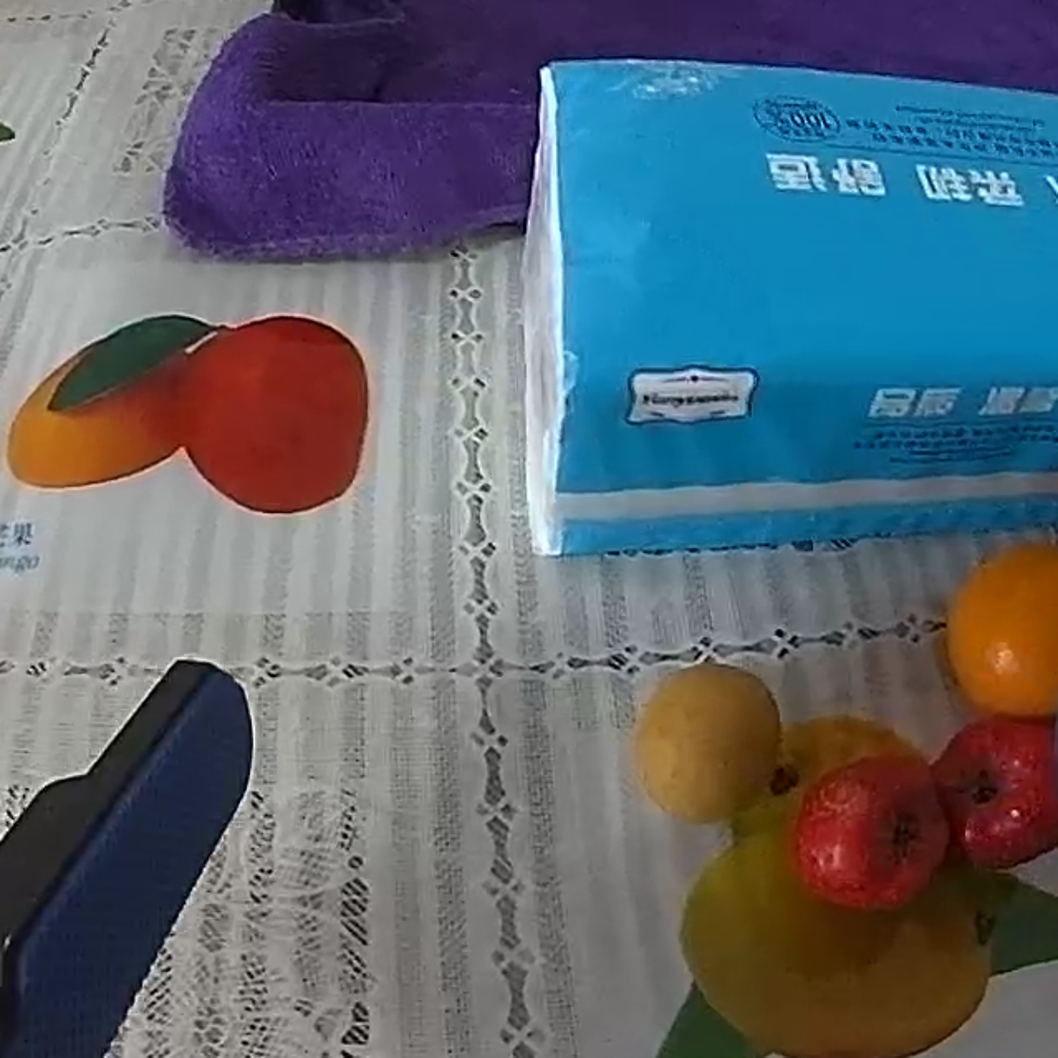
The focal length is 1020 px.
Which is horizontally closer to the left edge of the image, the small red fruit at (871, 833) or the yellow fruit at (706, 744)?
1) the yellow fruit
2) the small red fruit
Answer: 1
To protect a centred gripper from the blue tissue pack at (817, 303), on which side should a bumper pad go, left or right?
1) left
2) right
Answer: 2
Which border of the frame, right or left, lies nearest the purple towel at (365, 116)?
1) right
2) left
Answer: 2
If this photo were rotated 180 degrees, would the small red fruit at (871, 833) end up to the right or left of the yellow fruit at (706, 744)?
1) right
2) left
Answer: 2
